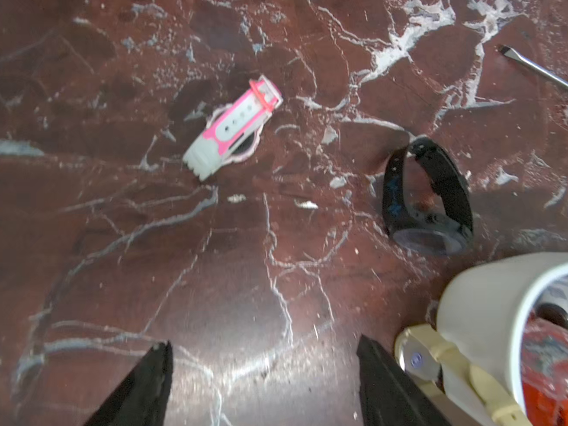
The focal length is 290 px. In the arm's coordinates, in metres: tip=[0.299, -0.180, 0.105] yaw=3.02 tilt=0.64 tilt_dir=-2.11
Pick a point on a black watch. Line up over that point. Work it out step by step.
Black watch: at (434, 234)
Going straight down, the gripper lands at: (223, 291)
Error right in the image ≈ 0.122 m
Error up in the image ≈ 0.033 m
Image right, in the arm's axes = (cos(yaw), sin(yaw)) = (cos(3.02), sin(3.02)) = (-0.993, 0.121)
Image up, in the arm's axes = (-sin(yaw), cos(yaw)) = (-0.121, -0.993)
Move = error right × image right + error up × image up = 0.122 × (-0.993, 0.121) + 0.033 × (-0.121, -0.993) = (-0.125, -0.018) m
Target = tip + move = (0.299, -0.180) + (-0.125, -0.018) = (0.174, -0.198) m
Length of the move = √((-0.125)² + (-0.018)²) = 0.126 m
Lined up already (within 0.02 m)? 0.126 ≥ 0.02, so no
